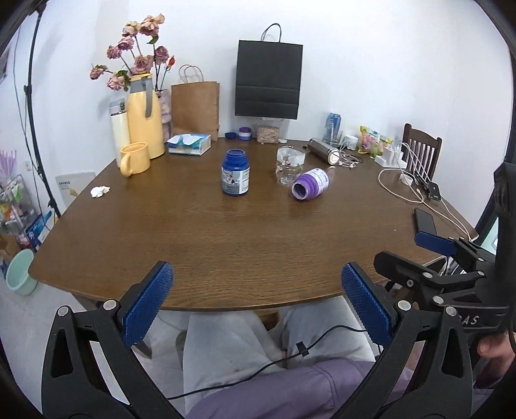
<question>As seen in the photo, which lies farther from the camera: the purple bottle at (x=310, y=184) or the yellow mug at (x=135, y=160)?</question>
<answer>The yellow mug.</answer>
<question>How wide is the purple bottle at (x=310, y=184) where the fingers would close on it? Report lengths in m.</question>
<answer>0.06 m.</answer>
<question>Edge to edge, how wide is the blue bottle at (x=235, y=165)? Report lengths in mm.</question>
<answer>61 mm.</answer>
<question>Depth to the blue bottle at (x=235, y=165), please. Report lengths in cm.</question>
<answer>42 cm.</answer>
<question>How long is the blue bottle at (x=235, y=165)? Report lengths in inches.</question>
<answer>4 in.</answer>
